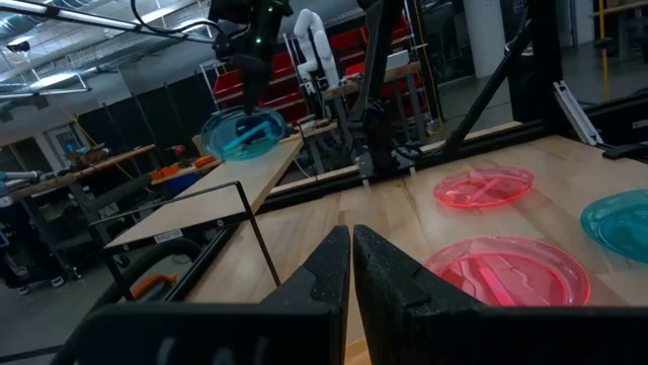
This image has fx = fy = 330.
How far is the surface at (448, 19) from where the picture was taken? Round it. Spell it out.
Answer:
fifteen feet
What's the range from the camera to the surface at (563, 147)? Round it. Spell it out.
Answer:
two feet
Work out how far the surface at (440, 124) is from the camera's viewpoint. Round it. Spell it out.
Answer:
thirteen feet
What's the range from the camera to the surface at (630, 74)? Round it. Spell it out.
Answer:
eleven feet
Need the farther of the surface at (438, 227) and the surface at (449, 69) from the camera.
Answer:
the surface at (449, 69)
